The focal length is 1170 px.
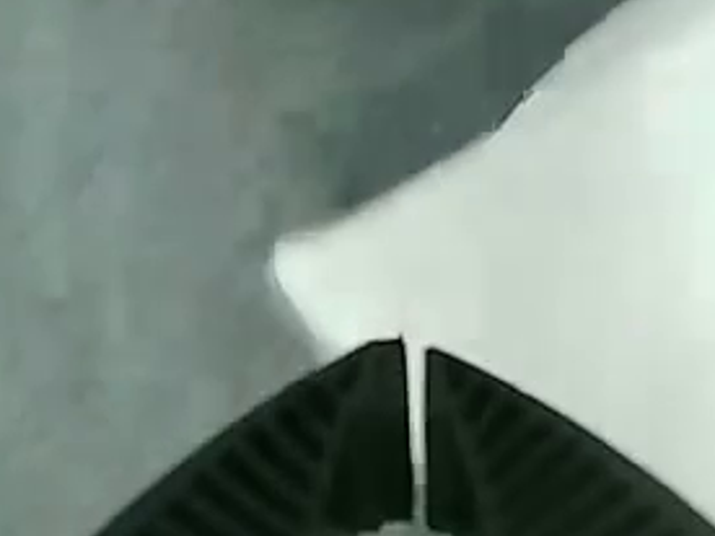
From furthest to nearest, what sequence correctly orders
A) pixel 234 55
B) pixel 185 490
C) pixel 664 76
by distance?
pixel 234 55 → pixel 664 76 → pixel 185 490

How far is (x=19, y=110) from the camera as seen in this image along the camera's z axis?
0.240 meters

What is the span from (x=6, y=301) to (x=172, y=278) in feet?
0.113

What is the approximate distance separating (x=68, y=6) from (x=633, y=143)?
0.115 m

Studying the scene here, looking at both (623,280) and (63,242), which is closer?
(623,280)

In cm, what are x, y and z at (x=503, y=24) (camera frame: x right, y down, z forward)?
(2.8, -4.6, 21.9)

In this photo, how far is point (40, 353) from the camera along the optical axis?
0.793 ft

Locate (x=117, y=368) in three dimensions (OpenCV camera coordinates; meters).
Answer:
(-0.047, 0.020, 0.239)

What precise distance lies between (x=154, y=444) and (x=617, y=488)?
148mm

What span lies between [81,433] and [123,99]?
66 millimetres

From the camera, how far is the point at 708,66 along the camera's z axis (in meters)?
0.205

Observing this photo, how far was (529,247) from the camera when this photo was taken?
0.216 m

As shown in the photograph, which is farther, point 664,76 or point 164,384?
point 164,384

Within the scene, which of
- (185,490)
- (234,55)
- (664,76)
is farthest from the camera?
(234,55)

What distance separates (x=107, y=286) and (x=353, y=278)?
0.050 meters

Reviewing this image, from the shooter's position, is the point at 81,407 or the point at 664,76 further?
the point at 81,407

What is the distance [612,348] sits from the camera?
21.3cm

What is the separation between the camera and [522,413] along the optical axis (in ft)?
0.390

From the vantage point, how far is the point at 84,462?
0.241 meters

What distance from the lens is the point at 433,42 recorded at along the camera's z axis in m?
0.222

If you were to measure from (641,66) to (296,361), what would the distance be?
0.285 feet

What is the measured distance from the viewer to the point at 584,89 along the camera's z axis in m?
0.213

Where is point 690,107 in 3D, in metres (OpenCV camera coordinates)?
(0.060, -0.029, 0.206)
